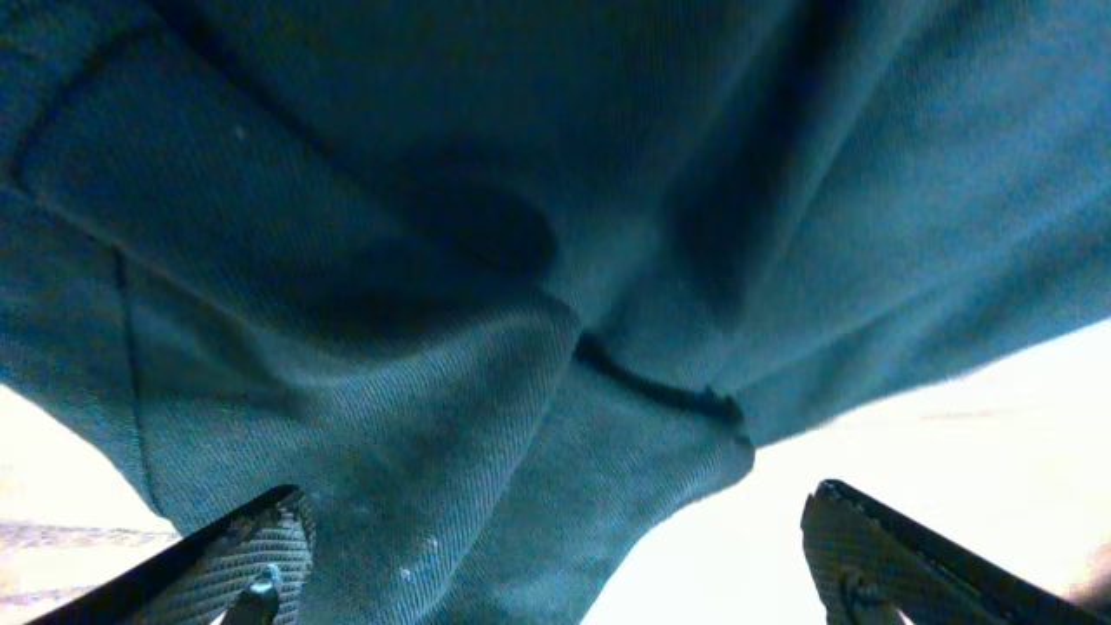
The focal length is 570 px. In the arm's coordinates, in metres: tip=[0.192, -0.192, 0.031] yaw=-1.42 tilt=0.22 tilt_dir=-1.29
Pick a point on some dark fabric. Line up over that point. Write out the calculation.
Dark fabric: at (460, 259)
Spot straight below the gripper: (527, 418)
Offset right in the picture ~ -0.011 m
Offset up in the picture ~ 0.033 m
Picture right, in the arm's axes = (cos(yaw), sin(yaw)) = (cos(-1.42), sin(-1.42)) = (0.150, -0.989)
Picture up, in the arm's axes = (-sin(yaw), cos(yaw)) = (0.989, 0.150)
Move = offset right * picture right + offset up * picture up = -0.011 * (0.150, -0.989) + 0.033 * (0.989, 0.150) = (0.031, 0.016) m
New position = tip + move = (0.192, -0.192) + (0.031, 0.016) = (0.223, -0.176) m
Distance to move = sqrt(0.031**2 + 0.016**2) = 0.035 m
Lined up to begin with (within 0.02 m)? 0.035 >= 0.02, so no
